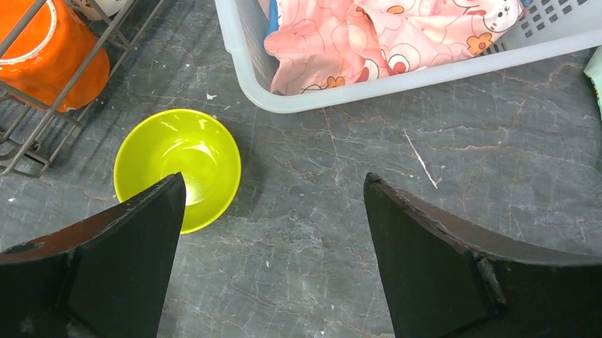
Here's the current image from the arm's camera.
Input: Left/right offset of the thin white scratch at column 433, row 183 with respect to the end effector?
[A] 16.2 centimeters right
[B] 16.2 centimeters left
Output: A
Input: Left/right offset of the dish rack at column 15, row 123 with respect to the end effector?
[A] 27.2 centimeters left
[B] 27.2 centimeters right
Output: A
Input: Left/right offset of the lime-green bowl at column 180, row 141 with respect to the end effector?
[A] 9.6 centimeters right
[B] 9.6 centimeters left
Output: B
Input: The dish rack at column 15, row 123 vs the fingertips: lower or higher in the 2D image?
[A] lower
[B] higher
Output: B
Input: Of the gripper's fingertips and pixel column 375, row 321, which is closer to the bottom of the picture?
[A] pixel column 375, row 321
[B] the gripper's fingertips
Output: A
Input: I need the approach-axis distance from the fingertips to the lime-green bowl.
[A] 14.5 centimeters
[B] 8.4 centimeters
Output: A
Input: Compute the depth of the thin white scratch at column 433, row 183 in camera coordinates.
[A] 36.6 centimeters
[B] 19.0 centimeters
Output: A
